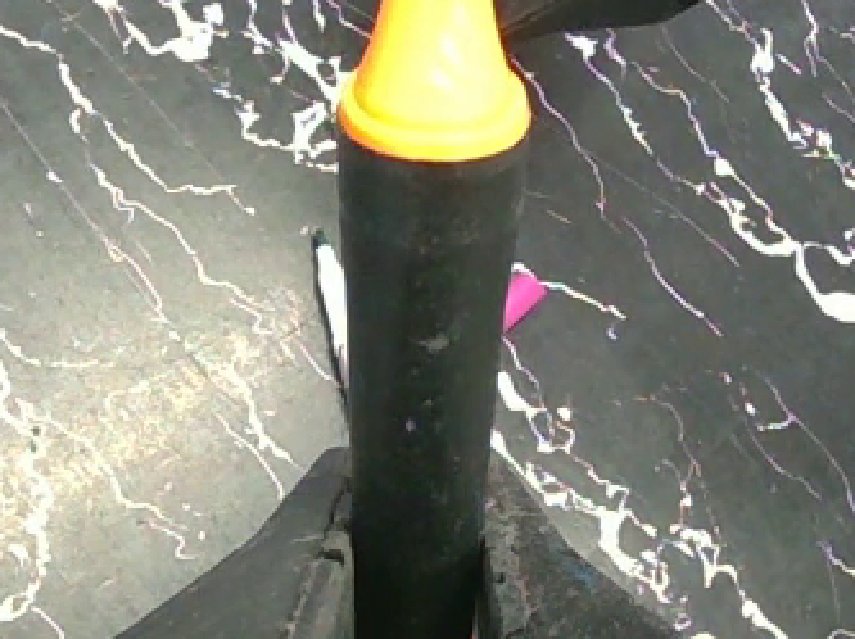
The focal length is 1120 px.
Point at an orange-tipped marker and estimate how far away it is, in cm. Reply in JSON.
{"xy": [435, 101], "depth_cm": 8.6}
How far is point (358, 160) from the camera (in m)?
0.090
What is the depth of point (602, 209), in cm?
39.3
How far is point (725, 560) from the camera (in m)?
0.370
